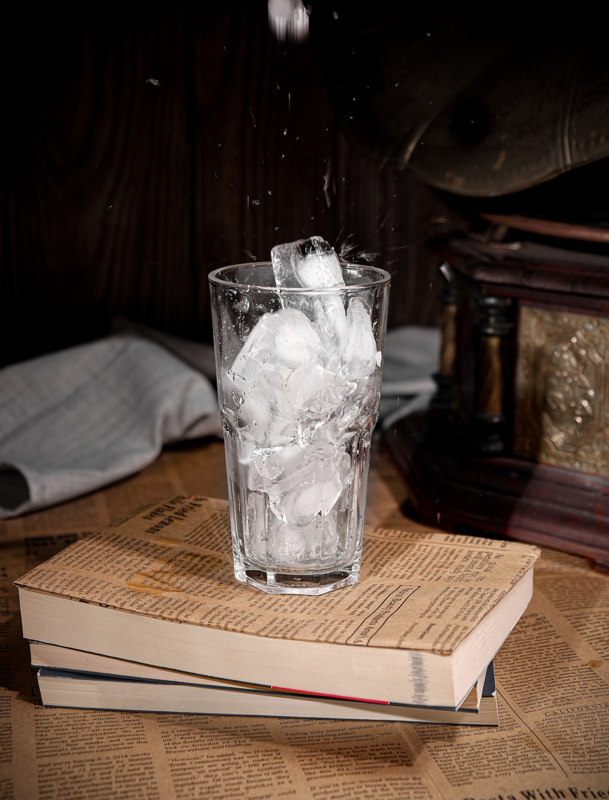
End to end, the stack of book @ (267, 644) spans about 226 millimeters.
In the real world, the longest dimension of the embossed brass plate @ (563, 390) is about 96 millimeters.
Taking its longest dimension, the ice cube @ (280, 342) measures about 40 millimeters.
